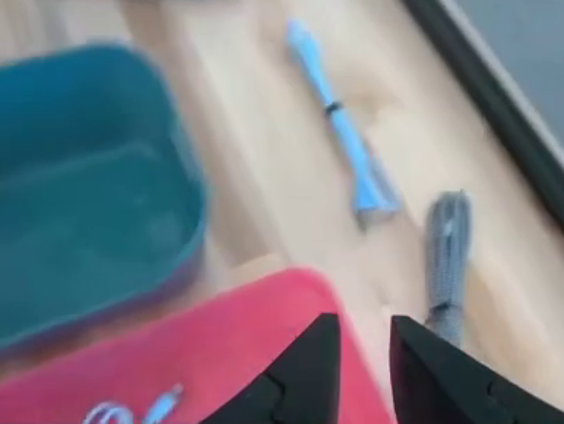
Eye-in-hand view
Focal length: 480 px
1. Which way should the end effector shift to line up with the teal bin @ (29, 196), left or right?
left
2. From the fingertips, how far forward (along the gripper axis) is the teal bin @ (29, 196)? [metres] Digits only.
0.200
